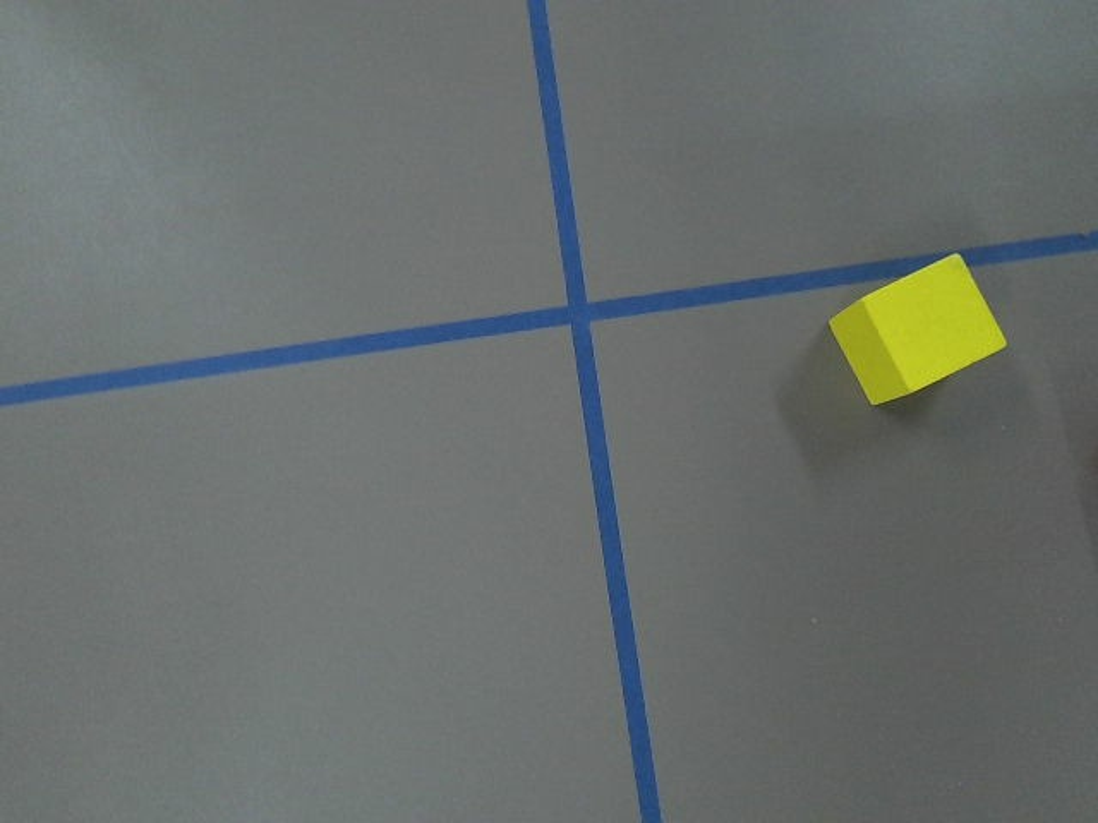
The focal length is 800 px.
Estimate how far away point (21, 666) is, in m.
0.41
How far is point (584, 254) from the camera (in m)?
0.42
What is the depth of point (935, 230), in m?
0.42
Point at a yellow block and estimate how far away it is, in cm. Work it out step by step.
Pixel: (923, 326)
Endpoints: (893, 283), (940, 378)
Apparent span = √((940 - 893)² + (378 - 283)²) = 106 px
Physical span ≈ 4.9 cm
Depth = focal length × physical span / apparent span = 800 × 4.9 / 106 = 37.0 cm
